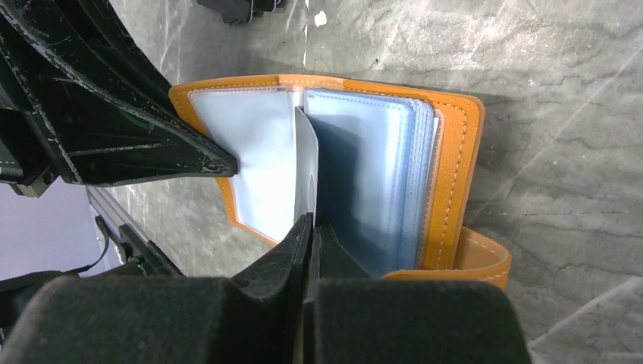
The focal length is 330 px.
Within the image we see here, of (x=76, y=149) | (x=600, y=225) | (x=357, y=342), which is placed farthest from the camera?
(x=76, y=149)

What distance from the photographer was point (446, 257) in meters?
0.110

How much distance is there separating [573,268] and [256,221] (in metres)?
0.153

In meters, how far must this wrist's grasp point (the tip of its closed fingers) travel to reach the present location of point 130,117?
0.107

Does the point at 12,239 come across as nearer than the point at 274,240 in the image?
No

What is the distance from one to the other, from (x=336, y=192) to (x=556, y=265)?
0.262 feet

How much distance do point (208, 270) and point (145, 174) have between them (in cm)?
14.5

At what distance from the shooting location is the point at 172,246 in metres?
0.353

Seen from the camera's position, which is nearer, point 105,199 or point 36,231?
point 105,199

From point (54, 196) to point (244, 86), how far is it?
59.9 cm

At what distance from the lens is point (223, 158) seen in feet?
0.601

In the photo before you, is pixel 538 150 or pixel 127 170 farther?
pixel 127 170

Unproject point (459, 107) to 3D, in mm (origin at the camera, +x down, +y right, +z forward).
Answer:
(-22, 39, 98)

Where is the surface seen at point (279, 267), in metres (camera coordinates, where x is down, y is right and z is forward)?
(0.022, -0.012, 0.085)

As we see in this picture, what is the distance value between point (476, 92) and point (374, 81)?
0.040m

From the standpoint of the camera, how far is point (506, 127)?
4.01 inches

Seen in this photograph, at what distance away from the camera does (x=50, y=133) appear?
0.152m

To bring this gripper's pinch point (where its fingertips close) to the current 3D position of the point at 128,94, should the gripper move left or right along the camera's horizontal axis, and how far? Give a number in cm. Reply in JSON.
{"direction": "left", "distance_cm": 8.8}

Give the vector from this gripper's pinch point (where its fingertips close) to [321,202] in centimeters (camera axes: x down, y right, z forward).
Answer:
(-0.9, 0.3, -0.4)

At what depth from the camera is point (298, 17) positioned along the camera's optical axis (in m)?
0.149

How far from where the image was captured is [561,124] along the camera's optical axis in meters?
0.092

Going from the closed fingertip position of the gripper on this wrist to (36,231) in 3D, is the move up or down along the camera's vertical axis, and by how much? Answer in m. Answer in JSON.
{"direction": "down", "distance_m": 0.069}

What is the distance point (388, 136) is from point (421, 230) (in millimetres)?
34

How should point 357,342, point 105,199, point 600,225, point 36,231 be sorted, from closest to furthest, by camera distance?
point 357,342, point 600,225, point 105,199, point 36,231

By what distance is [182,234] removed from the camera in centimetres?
32.4

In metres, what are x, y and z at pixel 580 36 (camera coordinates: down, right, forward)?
(-0.038, 0.066, 0.085)

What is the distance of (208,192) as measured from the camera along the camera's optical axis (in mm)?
258
